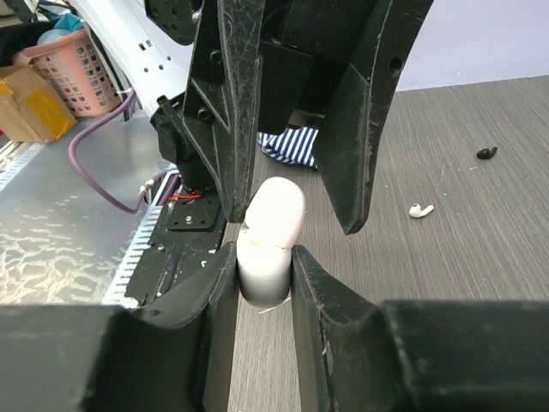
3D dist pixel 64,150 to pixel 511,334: 82cm
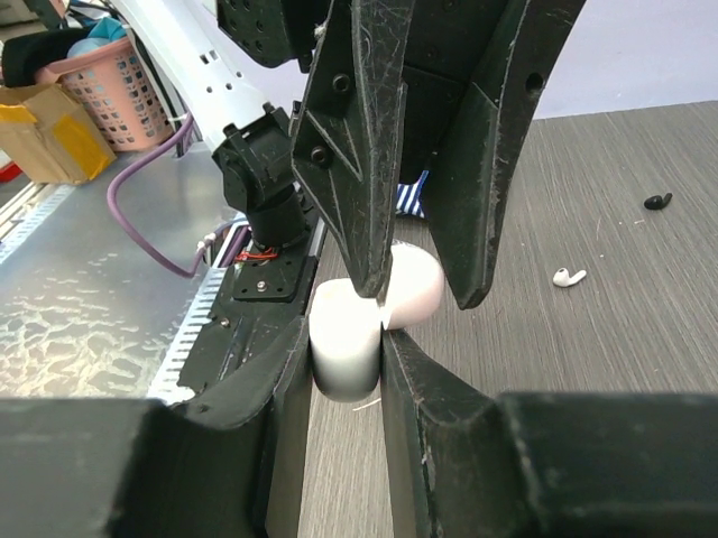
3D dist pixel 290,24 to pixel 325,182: 13cm
